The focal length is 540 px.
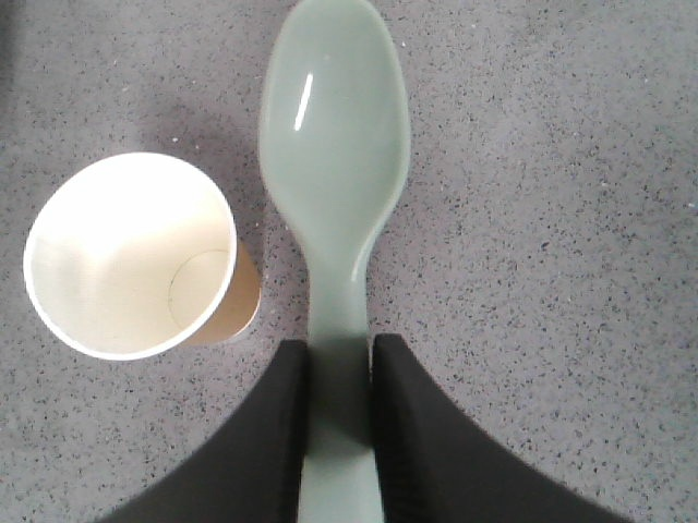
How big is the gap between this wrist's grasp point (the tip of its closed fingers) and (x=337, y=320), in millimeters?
12

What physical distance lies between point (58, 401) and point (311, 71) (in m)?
0.30

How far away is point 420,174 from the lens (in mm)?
366

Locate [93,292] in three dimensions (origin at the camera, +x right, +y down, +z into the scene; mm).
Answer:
(-119, 26, 263)

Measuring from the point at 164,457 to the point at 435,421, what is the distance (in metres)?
0.29

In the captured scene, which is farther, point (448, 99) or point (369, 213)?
point (448, 99)

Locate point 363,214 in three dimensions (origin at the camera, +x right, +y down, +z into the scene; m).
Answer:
(0.007, -0.006, 0.137)

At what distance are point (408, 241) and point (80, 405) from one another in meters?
0.23

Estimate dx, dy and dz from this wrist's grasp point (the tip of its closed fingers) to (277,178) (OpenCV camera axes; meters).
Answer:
(-0.016, -0.046, 0.023)

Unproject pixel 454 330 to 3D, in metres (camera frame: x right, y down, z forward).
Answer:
(0.073, 0.058, 0.337)

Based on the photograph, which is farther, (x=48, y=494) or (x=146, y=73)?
(x=146, y=73)

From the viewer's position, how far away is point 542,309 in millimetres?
337

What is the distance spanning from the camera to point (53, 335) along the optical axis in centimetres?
35.4

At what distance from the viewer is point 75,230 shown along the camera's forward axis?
9.85 inches

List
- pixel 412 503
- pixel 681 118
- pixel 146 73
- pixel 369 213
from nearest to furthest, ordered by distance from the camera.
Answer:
pixel 412 503 → pixel 369 213 → pixel 681 118 → pixel 146 73

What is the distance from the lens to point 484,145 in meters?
0.37

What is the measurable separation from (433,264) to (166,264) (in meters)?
0.17

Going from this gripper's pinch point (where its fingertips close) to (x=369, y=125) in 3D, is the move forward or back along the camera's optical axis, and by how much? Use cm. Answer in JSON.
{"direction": "forward", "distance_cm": 2.3}

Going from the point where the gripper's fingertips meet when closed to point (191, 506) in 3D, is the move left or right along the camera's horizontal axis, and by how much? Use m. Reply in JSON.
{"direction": "left", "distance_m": 0.017}

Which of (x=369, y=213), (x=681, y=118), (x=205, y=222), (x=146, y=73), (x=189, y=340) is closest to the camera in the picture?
(x=369, y=213)

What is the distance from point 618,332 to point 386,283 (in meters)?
0.14

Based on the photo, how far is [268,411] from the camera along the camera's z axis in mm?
85

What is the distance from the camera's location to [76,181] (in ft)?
0.78

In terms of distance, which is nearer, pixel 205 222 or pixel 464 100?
pixel 205 222

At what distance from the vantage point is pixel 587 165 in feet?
1.18

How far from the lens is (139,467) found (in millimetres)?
328

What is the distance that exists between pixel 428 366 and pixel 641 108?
229 mm
